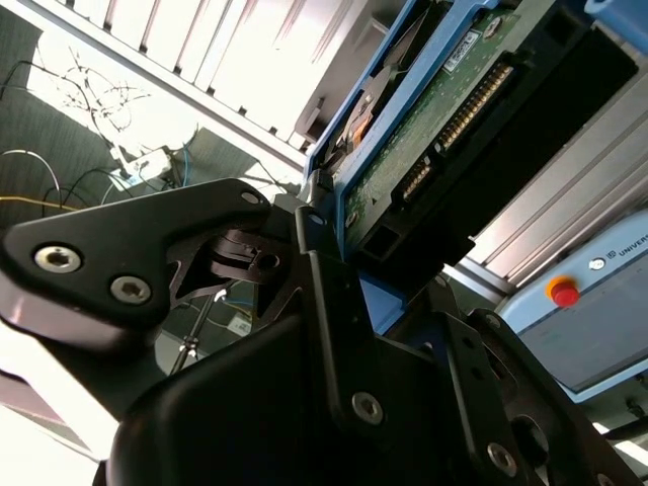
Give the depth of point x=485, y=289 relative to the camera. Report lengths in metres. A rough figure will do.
0.55m or so.
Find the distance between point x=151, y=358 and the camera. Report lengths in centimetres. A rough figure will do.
Looks like 7cm.
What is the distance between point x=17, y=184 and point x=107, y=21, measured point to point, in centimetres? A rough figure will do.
Straight line: 141cm.
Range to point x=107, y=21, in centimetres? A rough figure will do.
41cm from the camera.
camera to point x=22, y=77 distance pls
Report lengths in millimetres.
The depth is 1283mm.
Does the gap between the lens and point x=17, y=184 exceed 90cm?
Yes.
